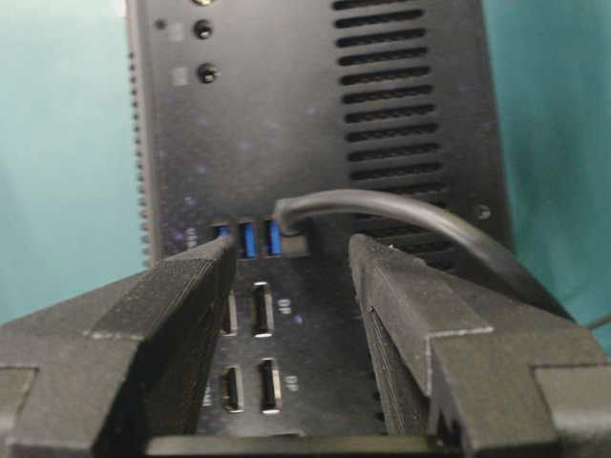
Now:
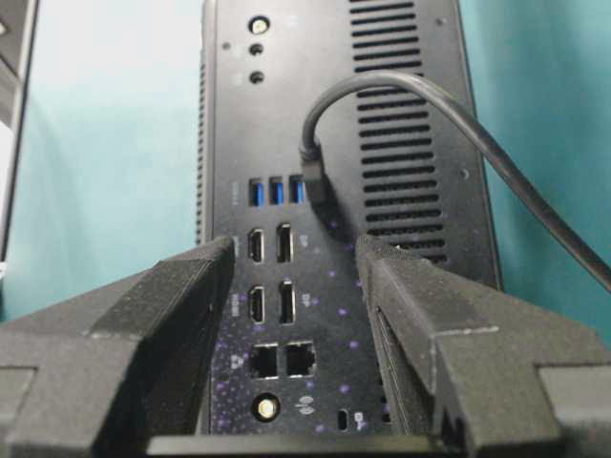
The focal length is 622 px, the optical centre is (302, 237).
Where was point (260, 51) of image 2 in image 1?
[208, 30]
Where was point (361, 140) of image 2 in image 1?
[350, 167]
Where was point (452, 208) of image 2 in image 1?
[466, 260]
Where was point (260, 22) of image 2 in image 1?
out of view
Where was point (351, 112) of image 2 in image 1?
[336, 125]
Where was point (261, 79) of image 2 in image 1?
[212, 74]
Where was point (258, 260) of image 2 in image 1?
[228, 325]
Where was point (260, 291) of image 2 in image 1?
[234, 368]
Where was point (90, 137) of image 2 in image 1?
out of view
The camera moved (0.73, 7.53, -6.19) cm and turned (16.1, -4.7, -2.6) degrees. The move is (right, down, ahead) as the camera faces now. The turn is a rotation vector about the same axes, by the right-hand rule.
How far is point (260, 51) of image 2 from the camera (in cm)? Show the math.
Match in image 1: (208, 30)
Lens distortion: small
Corrected for the turn = (208, 30) rotated by (-16.1, 4.7, 2.6) degrees = (268, 210)
Parallax in y = 210 - 51 = 159 px
Pixels from centre = 210 - 237 = -27 px
Depth = (focal length × move down - pixels from centre × move ahead) / parallax = (622 × 7.53 - (-27) × (-6.19)) / 159 = (4683.66 - 167.13) / 159 = 4516.53 / 159 = 28.4 cm
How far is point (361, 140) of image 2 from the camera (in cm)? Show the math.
Match in image 1: (350, 167)
Lens distortion: small
Corrected for the turn = (350, 167) rotated by (-16.1, 4.7, 2.6) degrees = (402, 347)
Parallax in y = 347 - 140 = 207 px
Pixels from centre = 347 - 237 = 110 px
Depth = (focal length × move down - pixels from centre × move ahead) / parallax = (622 × 7.53 - 110 × (-6.19)) / 207 = (4683.66 - (-680.9)) / 207 = 5364.56 / 207 = 25.9 cm
